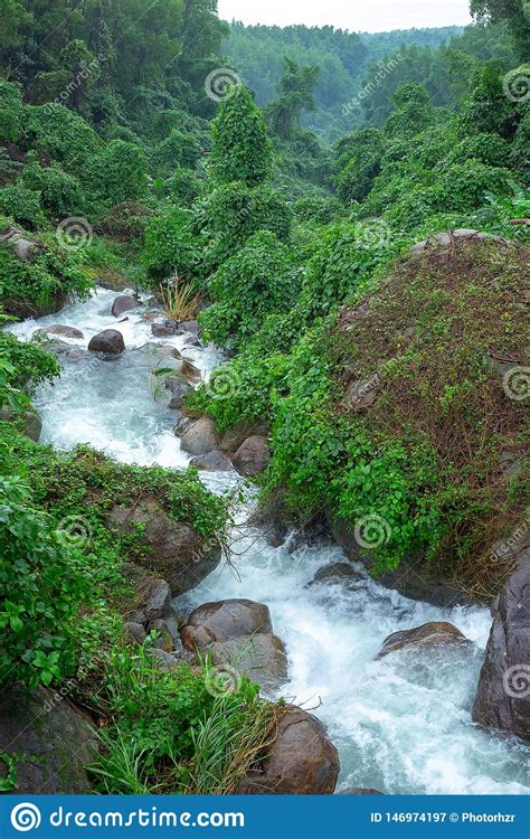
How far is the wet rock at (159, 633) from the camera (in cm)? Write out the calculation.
Edges: (161, 617), (161, 649)
Real size ≈ 30.1 cm
Apparent size = 649 − 617 = 32 px
Focal length ≈ 750 px
Depth = focal length × real size / apparent size = 750 × 30.1 / 32 = 705.5 cm
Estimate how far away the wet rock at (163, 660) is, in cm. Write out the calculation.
Edges: (151, 648), (173, 670)
Real size ≈ 26.6 cm
Apparent size = √((173 − 151)² + (670 − 648)²) = 31 px
Depth = focal length × real size / apparent size = 750 × 26.6 / 31 = 643.5 cm
